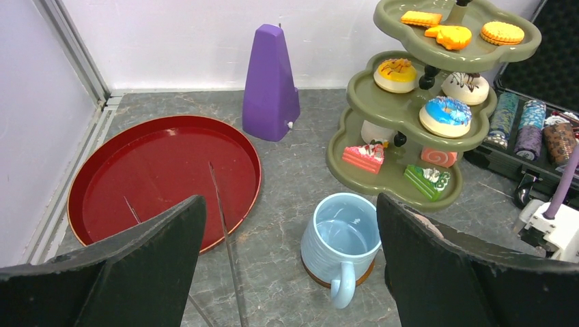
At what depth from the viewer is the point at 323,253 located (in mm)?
354

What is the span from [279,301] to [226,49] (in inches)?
20.07

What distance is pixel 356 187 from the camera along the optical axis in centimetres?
51.0

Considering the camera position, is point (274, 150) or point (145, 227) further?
point (274, 150)

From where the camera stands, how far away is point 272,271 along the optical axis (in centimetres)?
42.0

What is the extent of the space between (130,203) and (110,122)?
23.0 centimetres

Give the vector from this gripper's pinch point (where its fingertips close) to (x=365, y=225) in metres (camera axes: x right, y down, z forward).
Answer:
(0.101, 0.067, 0.261)

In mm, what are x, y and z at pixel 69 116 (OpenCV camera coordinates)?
(-451, -96, 586)

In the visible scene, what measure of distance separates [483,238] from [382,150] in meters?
0.21

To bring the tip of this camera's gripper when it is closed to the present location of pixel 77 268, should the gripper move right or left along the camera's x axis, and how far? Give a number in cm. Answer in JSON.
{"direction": "left", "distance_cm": 4.5}

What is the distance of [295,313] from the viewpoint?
386 mm

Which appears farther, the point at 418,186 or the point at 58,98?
the point at 58,98

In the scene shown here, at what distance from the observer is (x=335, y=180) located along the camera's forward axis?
527 millimetres

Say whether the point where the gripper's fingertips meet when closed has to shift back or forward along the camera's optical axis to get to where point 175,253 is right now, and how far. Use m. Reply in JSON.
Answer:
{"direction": "back", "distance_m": 0.039}

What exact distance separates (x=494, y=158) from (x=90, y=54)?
828 millimetres

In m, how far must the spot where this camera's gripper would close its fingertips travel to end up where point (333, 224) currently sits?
0.32

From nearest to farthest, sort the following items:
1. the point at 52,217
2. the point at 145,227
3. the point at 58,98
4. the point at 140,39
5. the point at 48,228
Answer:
the point at 145,227, the point at 48,228, the point at 52,217, the point at 58,98, the point at 140,39

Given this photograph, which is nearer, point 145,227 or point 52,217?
point 145,227

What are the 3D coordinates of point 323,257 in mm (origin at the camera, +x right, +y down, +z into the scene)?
(36, 113, 357)

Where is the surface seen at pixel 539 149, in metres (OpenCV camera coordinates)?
(0.430, -0.027, 0.513)

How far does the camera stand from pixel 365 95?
0.46m

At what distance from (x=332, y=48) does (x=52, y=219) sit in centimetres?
61.7

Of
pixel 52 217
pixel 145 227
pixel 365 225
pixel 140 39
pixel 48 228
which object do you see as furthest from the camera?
pixel 140 39

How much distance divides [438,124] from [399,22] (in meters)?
0.14

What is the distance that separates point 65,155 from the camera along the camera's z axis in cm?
57.4

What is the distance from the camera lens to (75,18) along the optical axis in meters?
0.56

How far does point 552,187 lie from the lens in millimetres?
504
